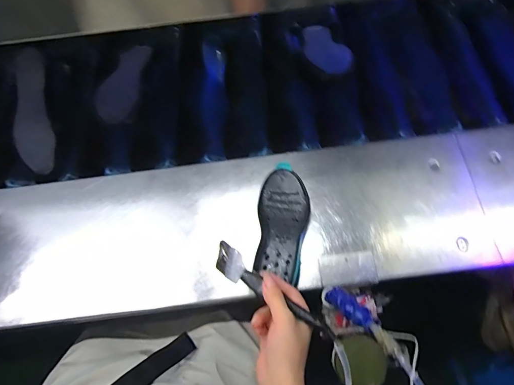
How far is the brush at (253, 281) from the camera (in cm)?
41.4
